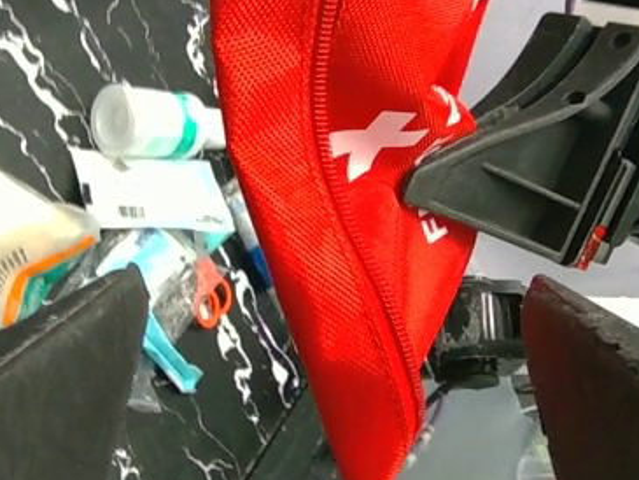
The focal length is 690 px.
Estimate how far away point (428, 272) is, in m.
0.250
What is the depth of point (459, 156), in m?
0.251
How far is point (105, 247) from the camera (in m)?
0.419
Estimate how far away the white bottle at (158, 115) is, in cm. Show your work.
Actual size ≈ 4.3 cm
Edges: (157, 156), (159, 89)
Apparent size = √((159 − 157)² + (156 − 89)²) = 67 px
Depth = focal length × actual size ÷ apparent size = 690 × 4.3 ÷ 67 = 44.3 cm
